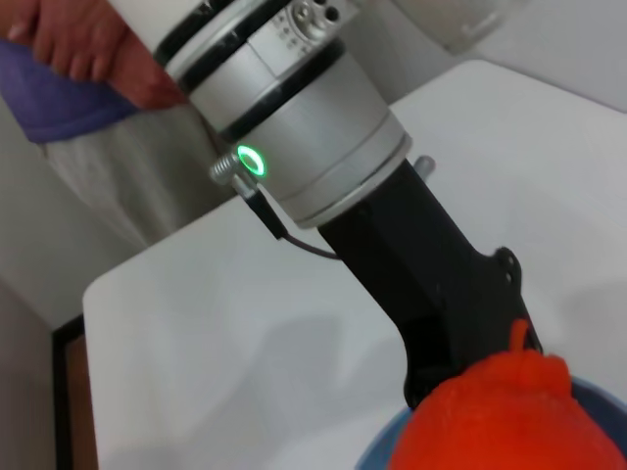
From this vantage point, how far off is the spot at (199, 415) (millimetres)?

496mm

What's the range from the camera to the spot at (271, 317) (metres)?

0.547m

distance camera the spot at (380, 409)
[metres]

0.429m

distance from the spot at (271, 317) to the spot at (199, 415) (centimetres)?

10.6cm

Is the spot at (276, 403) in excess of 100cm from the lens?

no

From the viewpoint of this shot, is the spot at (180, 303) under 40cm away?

no

